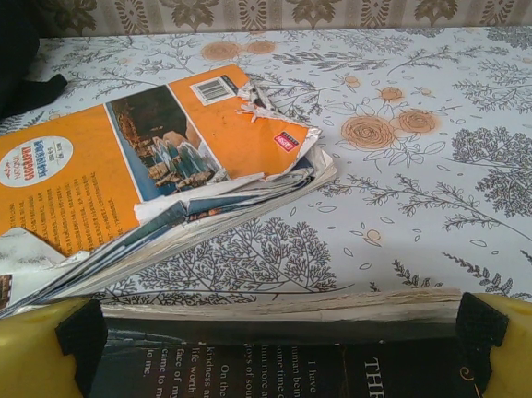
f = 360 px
<question>What's the horizontal offset of the black book located at x=284, y=366 from the tool tip in this view? (Unit: cm)</question>
<answer>0.2 centimetres right.</answer>
<question>How far forward along the tool axis does the tattered orange book located at x=154, y=168 sit relative to the gripper's fingertips? (Unit: cm)</question>
<answer>~14.7 centimetres.</answer>
<question>what's the forward distance to the black book located at x=284, y=366 from the fingertips along the tool axis
(Unit: cm)</question>
<answer>~3.0 centimetres.</answer>
<question>Along the tool's up/down axis, how far is the black book located at x=284, y=366 from the gripper's pointing line? (Unit: cm)</question>
<answer>6.0 centimetres down.</answer>
